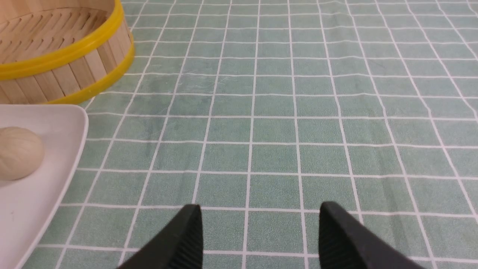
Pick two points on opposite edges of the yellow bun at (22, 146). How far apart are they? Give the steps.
Real span ≈ 4.5 cm
Edges: (22, 128), (22, 177)
Apparent span = 177 - 128 = 49 px
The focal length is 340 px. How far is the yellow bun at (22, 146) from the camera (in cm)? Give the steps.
Distance from the camera = focal length × real span / apparent span = 340 × 4.5 / 49 = 31.2 cm
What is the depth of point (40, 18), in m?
0.49
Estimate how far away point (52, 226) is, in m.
0.29
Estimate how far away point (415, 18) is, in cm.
51.2
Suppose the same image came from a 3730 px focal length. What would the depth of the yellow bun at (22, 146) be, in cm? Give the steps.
Distance from the camera = focal length × real span / apparent span = 3730 × 4.5 / 49 = 342.6 cm
